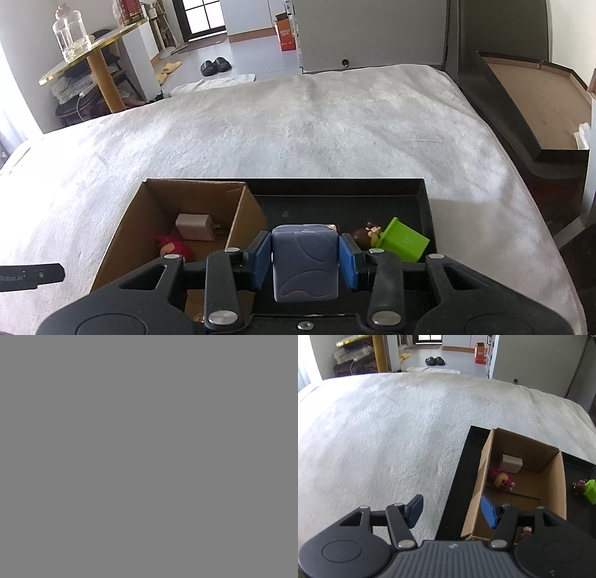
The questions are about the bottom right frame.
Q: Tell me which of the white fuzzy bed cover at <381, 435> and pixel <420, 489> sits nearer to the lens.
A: pixel <420, 489>
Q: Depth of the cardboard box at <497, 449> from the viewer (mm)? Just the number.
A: 317
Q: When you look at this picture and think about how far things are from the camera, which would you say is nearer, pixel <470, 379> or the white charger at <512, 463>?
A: white charger at <512, 463>
